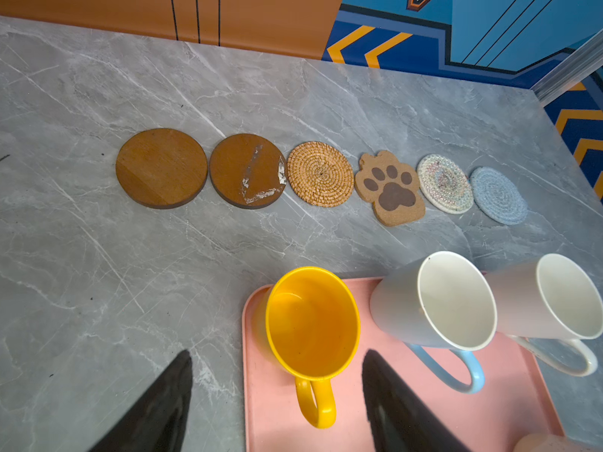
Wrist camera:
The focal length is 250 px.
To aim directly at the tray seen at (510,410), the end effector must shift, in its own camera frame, down.
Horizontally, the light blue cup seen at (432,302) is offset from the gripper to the right.
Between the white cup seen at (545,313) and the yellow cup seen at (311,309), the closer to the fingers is the yellow cup.
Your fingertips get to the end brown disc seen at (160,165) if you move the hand fifteen centimetres to the left, zero centimetres up and twenty-six centimetres forward.
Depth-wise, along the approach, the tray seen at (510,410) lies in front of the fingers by twelve centimetres.
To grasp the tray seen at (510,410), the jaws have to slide right.
